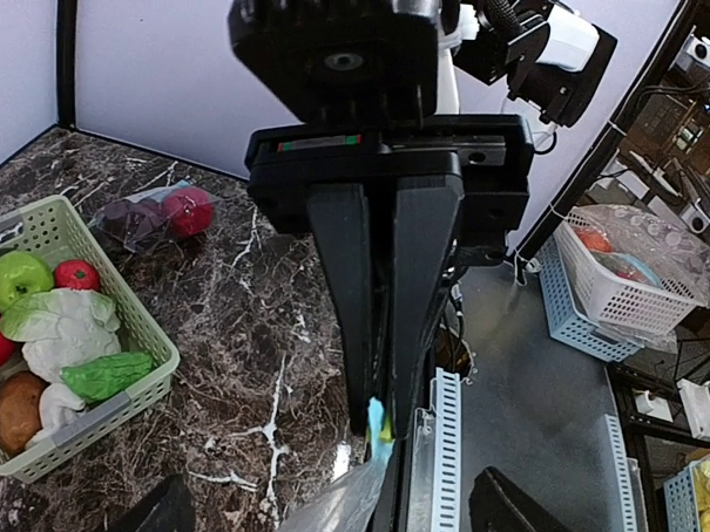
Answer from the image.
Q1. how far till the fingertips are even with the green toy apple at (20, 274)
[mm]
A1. 236

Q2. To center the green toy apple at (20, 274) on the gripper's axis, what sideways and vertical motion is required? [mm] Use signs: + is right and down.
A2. (-309, 38)

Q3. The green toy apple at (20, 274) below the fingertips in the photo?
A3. no

